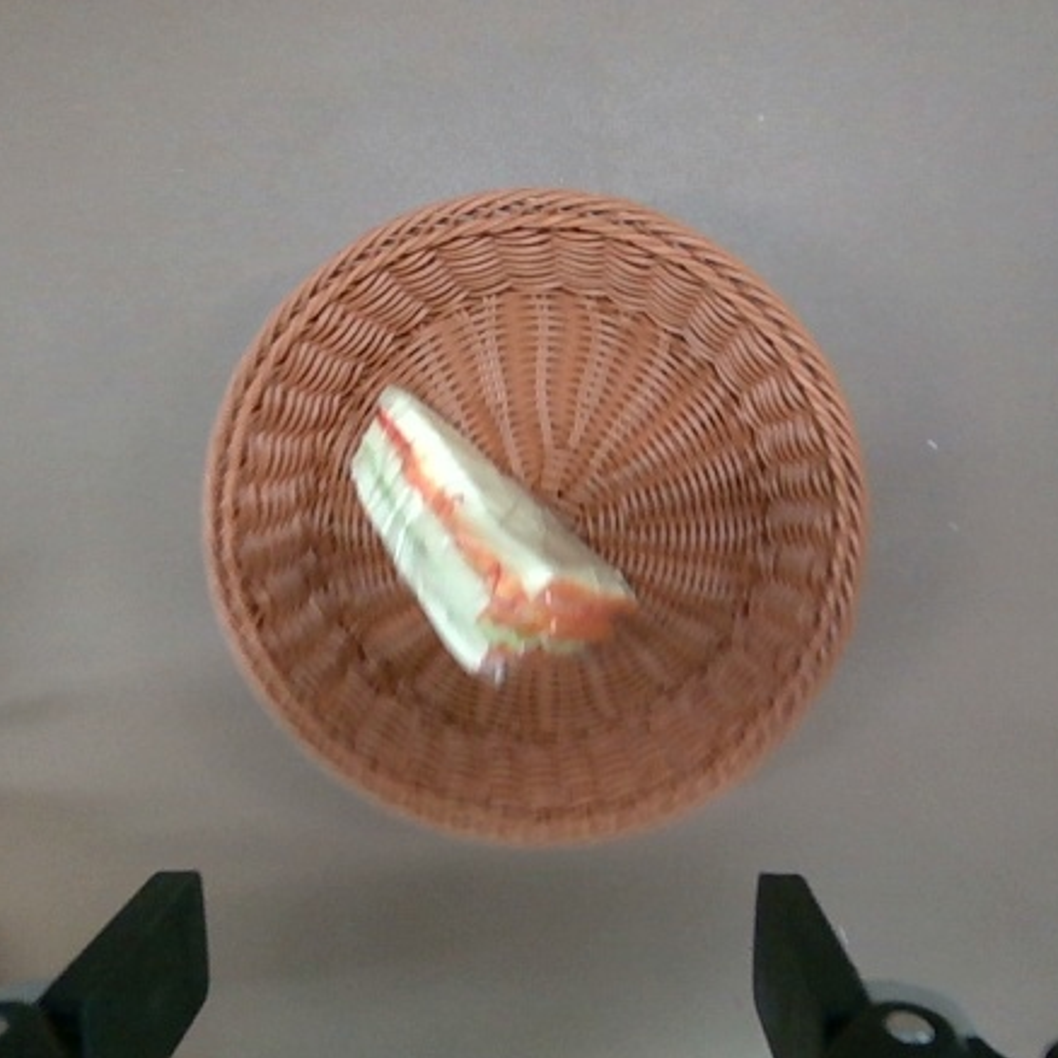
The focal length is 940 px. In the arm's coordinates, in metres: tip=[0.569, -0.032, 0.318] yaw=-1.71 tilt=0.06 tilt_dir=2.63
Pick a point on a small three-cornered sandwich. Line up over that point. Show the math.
Small three-cornered sandwich: at (481, 564)
Where the gripper would land: (533, 612)
Offset right in the image ≈ -0.020 m
Offset up in the image ≈ 0.017 m
Image right, in the arm's axes = (cos(yaw), sin(yaw)) = (cos(-1.71), sin(-1.71)) = (-0.139, -0.990)
Image up, in the arm's axes = (-sin(yaw), cos(yaw)) = (0.990, -0.139)
Move = offset right × image right + offset up × image up = -0.020 × (-0.139, -0.990) + 0.017 × (0.990, -0.139) = (0.020, 0.017) m
Target = tip + move = (0.569, -0.032) + (0.020, 0.017) = (0.589, -0.015) m
Distance to move = √(0.020² + 0.017²) = 0.026 m
Already lined up (within 0.02 m)? 0.026 ≥ 0.02, so no
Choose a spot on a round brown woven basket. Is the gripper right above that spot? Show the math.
Round brown woven basket: at (745, 358)
Where the gripper would land: (533, 612)
Offset right in the image ≈ 0.092 m
Offset up in the image ≈ 0.094 m
Image right, in the arm's axes = (cos(yaw), sin(yaw)) = (cos(-1.71), sin(-1.71)) = (-0.139, -0.990)
Image up, in the arm's axes = (-sin(yaw), cos(yaw)) = (0.990, -0.139)
Move = offset right × image right + offset up × image up = 0.092 × (-0.139, -0.990) + 0.094 × (0.990, -0.139) = (0.080, -0.104) m
Target = tip + move = (0.569, -0.032) + (0.080, -0.104) = (0.649, -0.136) m
Distance to move = √(0.080² + (-0.104)²) = 0.131 m
Lined up (within 0.02 m)? 0.131 ≥ 0.02, so no
